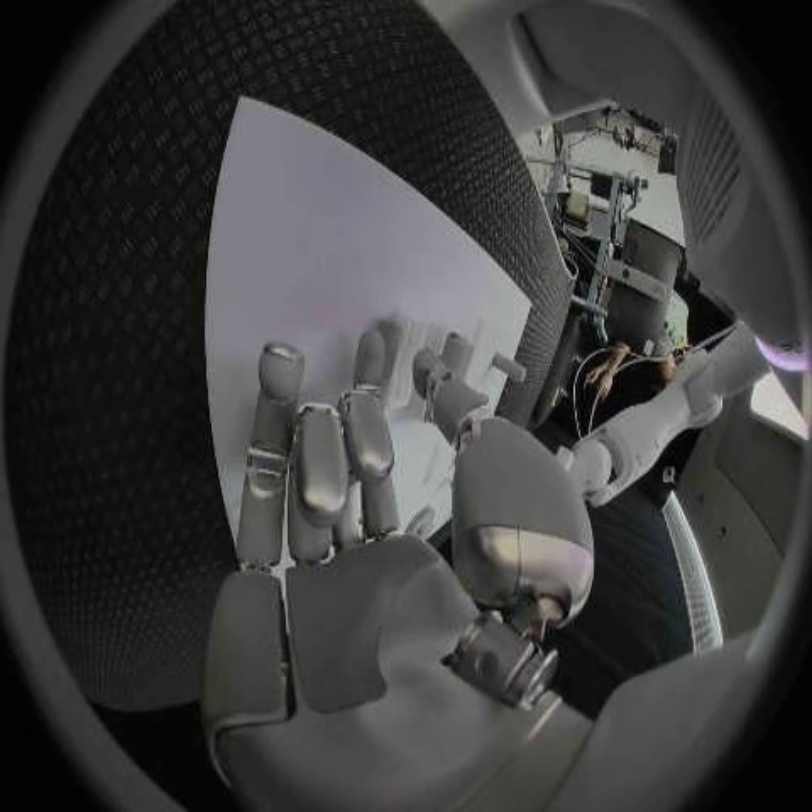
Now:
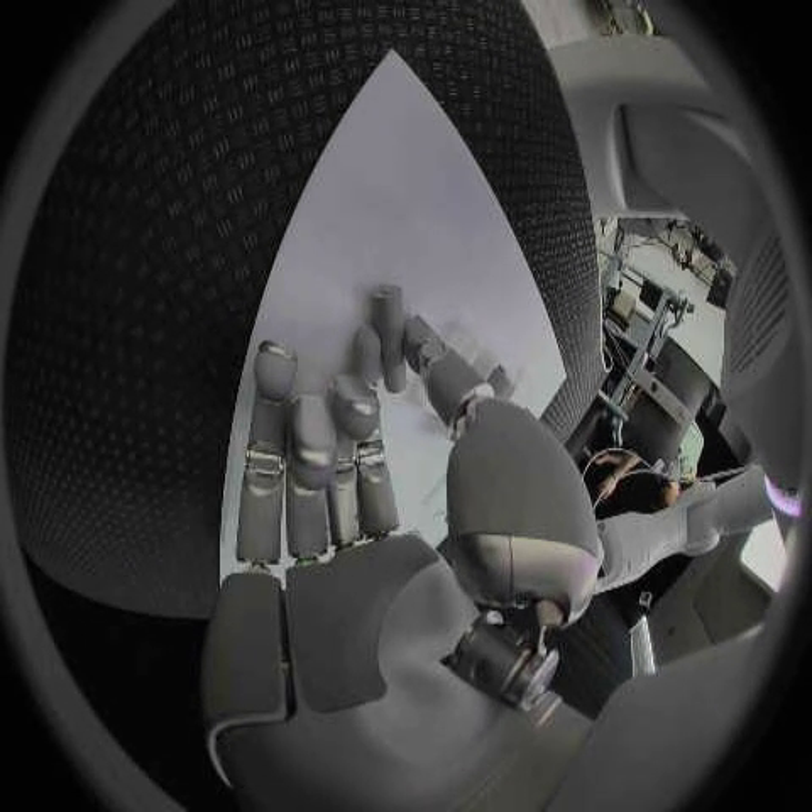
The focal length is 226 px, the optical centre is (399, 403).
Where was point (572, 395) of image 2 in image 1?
[545, 317]
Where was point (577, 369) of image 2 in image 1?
[543, 294]
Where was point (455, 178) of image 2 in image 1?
[364, 190]
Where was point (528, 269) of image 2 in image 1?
[464, 233]
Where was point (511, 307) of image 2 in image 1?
[456, 276]
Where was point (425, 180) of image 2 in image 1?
[335, 209]
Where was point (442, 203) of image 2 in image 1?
[358, 222]
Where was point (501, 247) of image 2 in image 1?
[430, 228]
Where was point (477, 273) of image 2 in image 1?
[413, 265]
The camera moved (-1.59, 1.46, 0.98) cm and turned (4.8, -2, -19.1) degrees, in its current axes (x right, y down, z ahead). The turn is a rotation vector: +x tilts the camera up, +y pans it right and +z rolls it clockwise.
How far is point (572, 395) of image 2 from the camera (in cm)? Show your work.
In image 1: (545, 317)
Lens distortion: too large to triangulate
Depth by eye ≈ 38.9 cm
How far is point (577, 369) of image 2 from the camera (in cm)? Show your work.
In image 1: (543, 294)
Lens distortion: too large to triangulate
Depth by eye ≈ 33.4 cm
